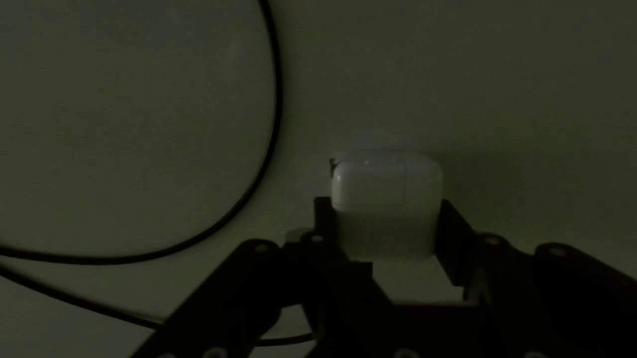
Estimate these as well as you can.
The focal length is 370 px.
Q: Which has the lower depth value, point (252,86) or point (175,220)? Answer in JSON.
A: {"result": "point (252,86)"}
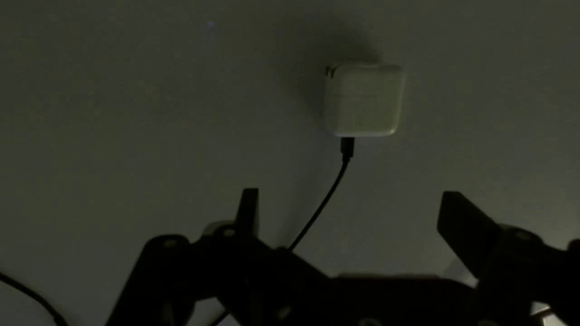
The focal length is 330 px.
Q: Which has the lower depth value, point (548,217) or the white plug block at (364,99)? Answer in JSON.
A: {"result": "white plug block at (364,99)"}
